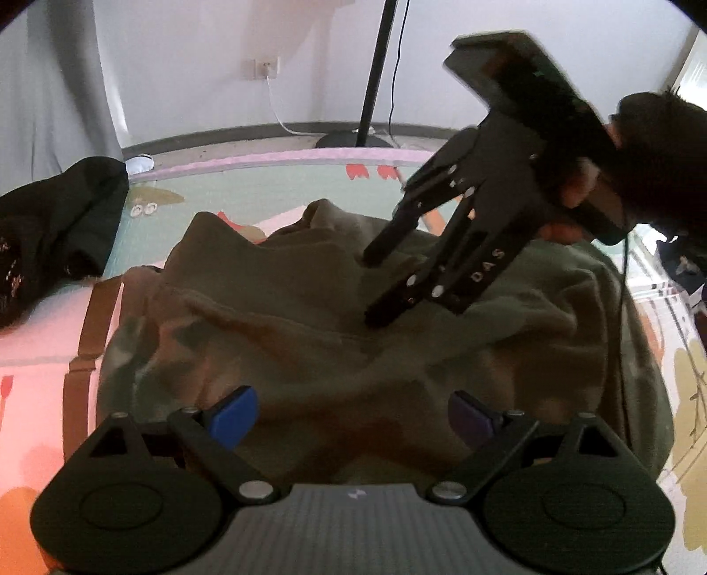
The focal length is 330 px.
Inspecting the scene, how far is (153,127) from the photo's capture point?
946 millimetres

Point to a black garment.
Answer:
(56,221)

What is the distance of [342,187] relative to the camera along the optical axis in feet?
1.283

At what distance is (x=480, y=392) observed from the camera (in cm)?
18.7

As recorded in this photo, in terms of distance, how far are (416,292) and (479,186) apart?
0.238 feet

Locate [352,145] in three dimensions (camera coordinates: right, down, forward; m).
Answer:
(-0.015, -0.614, 1.125)

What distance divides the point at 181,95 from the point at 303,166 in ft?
3.097

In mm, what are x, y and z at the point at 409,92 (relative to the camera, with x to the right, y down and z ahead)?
(218, -894, 1136)

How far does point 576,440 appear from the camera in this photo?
6.6 centimetres

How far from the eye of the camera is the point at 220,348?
18.8cm

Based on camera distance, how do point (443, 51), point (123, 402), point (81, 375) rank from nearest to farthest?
point (123, 402) → point (81, 375) → point (443, 51)

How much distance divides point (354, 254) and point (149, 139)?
1253mm

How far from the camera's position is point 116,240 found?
0.286 metres

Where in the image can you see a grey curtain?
(53, 88)

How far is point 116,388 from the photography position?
0.154 meters

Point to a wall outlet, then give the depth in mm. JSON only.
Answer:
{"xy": [266, 68], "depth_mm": 909}

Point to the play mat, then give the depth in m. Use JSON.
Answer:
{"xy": [265, 185], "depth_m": 0.371}

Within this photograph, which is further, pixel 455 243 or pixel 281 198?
pixel 281 198

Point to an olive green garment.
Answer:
(309, 317)

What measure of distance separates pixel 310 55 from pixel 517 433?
1.268 metres

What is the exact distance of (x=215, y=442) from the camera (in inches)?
2.86

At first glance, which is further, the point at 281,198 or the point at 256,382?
the point at 281,198
